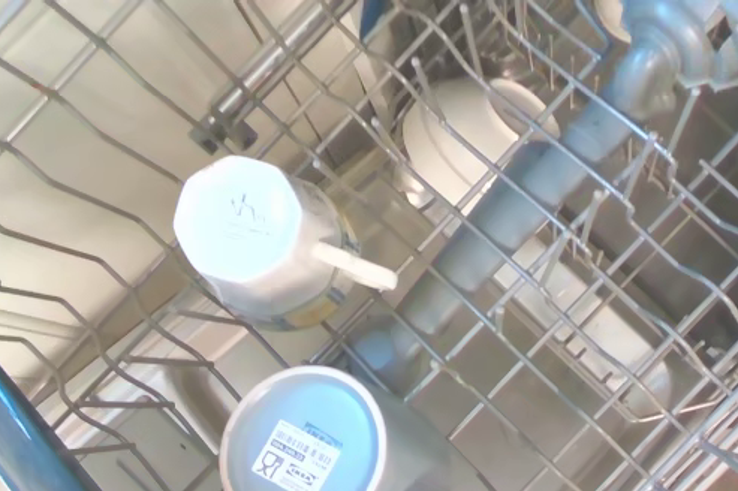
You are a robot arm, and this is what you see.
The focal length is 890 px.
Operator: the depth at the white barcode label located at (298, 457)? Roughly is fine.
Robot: About 38 centimetres.
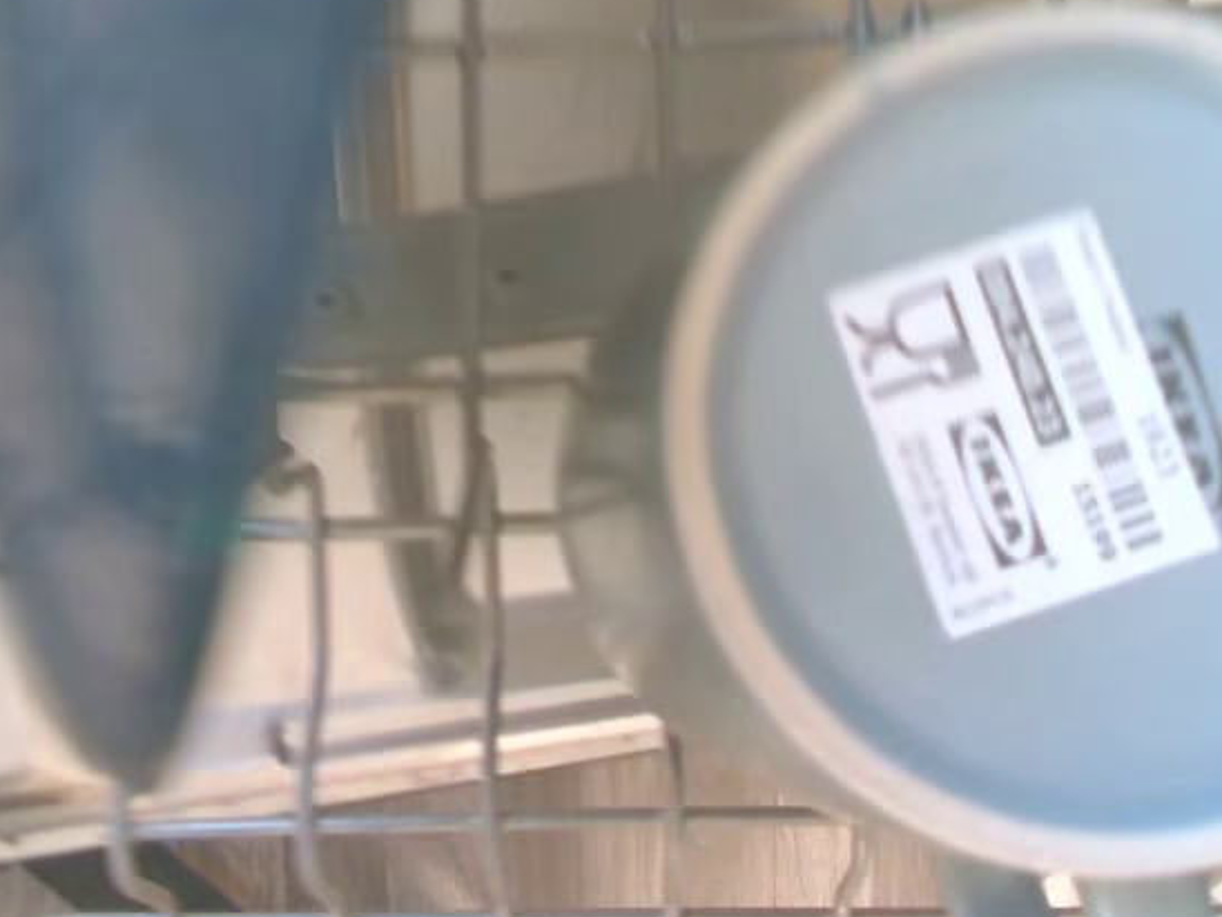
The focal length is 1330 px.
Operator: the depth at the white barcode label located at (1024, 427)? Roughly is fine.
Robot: About 12 centimetres.
